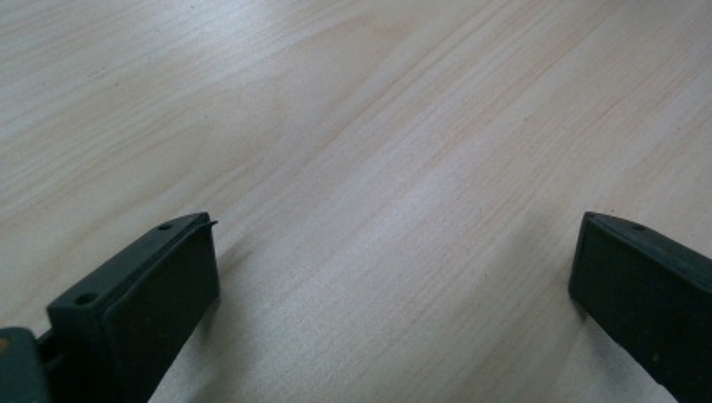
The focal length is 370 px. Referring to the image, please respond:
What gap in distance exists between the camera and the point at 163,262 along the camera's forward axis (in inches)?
2.68

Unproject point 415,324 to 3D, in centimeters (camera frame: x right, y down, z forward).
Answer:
(1.6, 3.2, 9.6)

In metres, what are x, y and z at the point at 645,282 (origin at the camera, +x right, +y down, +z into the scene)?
(0.052, 0.015, 0.065)

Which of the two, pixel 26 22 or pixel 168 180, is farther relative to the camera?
pixel 26 22

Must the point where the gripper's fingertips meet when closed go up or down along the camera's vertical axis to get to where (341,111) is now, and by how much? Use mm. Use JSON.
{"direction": "up", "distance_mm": 39}

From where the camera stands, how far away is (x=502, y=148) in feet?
0.39

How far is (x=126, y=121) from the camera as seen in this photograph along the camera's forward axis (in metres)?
0.12

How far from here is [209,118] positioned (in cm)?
12.6

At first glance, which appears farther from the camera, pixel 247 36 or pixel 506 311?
pixel 247 36

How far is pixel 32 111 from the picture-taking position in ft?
0.42

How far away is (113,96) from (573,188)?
160 mm

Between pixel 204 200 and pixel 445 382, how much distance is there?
0.280ft

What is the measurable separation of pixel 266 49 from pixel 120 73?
0.180 feet

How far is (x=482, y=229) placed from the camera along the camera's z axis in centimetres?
10.8

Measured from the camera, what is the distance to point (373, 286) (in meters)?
0.10

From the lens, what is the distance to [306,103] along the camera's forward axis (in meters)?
0.13

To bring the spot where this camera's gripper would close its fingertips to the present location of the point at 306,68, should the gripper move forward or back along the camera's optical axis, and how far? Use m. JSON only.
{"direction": "forward", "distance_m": 0.022}

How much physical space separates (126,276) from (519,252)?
0.10 meters

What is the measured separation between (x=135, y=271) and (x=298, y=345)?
46 mm

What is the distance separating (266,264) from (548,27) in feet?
0.46

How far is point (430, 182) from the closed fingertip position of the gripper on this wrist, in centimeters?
1.9

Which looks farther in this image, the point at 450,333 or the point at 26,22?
the point at 26,22

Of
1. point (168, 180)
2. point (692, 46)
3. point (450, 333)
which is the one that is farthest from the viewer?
point (692, 46)

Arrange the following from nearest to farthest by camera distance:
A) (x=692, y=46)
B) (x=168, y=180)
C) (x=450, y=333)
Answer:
1. (x=450, y=333)
2. (x=168, y=180)
3. (x=692, y=46)

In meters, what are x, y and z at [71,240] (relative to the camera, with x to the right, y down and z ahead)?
(-0.084, 0.012, 0.106)

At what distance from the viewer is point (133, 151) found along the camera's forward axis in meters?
0.12

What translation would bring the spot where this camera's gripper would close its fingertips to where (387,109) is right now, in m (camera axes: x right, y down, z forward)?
(0.001, -0.039, 0.014)
